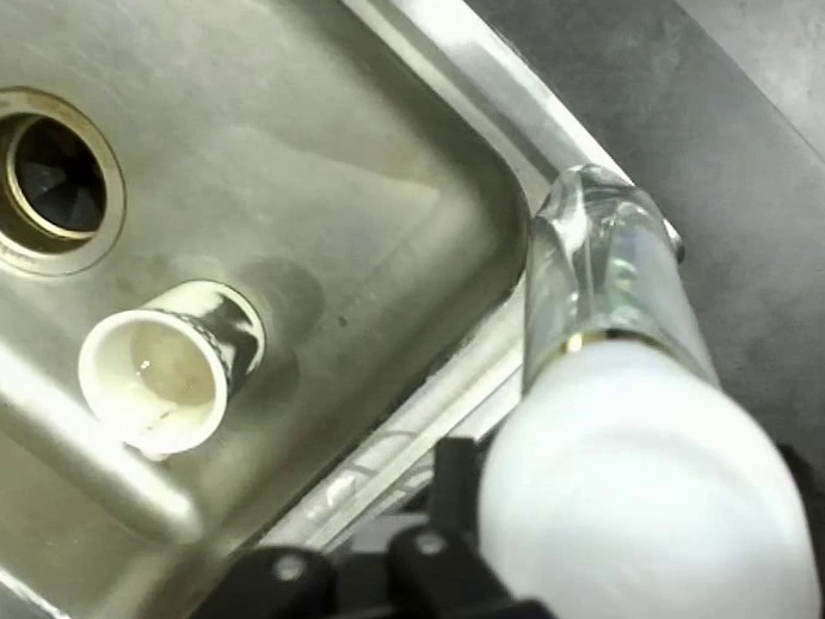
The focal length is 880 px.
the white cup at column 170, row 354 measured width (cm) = 10.9
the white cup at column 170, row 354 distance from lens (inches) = 21.1
